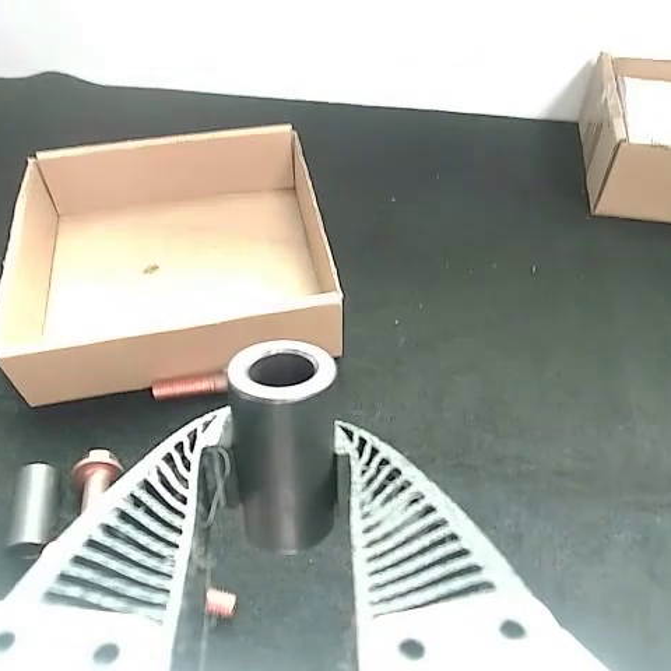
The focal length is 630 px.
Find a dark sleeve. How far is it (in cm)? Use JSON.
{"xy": [281, 453], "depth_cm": 11.0}
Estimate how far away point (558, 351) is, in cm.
32.1
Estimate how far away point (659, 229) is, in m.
0.380
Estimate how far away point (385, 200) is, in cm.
40.7
